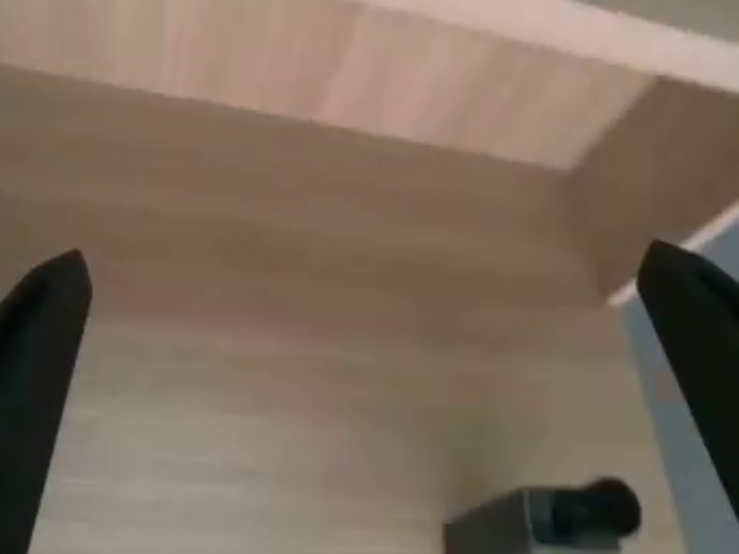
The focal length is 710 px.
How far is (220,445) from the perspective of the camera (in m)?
0.452

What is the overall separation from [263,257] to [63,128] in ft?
0.602

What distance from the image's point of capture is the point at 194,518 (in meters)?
0.422

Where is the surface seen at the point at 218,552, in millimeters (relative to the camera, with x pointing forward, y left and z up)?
(417, 92, -168)

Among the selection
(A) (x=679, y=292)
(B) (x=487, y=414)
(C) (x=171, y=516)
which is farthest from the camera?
(B) (x=487, y=414)

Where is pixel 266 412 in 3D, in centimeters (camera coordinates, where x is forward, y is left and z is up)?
(47.7, 7.1, -9.3)

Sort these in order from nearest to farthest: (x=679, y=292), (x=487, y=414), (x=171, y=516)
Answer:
(x=679, y=292)
(x=171, y=516)
(x=487, y=414)

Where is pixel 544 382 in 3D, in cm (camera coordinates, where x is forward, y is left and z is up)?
(58.4, -14.1, -8.6)

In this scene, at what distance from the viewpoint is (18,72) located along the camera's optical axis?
1.748 ft

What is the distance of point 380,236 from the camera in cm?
59.3

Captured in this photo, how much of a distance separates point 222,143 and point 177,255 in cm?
11.7

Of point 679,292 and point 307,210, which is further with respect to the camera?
point 307,210

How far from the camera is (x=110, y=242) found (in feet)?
1.625

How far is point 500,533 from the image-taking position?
424mm

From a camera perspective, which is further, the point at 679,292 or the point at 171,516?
the point at 171,516

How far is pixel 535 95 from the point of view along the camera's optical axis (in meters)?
0.603

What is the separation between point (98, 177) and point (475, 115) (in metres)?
0.314

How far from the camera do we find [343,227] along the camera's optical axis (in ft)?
1.909

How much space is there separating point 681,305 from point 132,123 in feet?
1.692

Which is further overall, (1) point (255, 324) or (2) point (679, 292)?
(1) point (255, 324)

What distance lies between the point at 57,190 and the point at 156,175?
7.5 cm

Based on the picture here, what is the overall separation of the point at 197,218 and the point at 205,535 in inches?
9.26

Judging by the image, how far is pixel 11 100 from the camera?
52.3 centimetres
